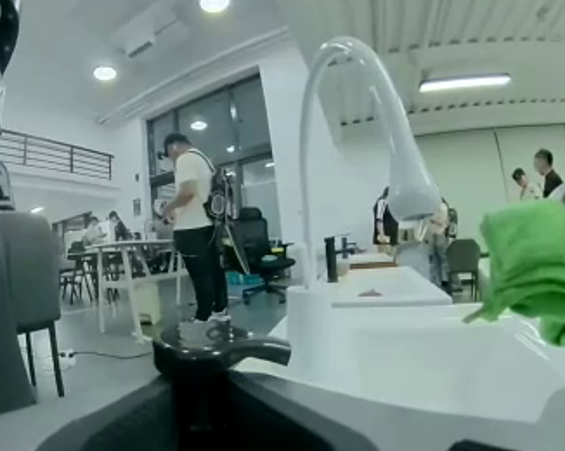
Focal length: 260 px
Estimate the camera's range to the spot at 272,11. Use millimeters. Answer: Roughly 4123 mm.
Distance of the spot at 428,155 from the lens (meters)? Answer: Roughly 4.553 m.
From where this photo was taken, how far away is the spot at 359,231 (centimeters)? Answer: Its depth is about 470.7 cm.
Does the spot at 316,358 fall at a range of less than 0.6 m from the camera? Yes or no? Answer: yes
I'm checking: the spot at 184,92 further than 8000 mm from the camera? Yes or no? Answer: no
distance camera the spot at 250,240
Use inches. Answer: Looks like 124.5 in.
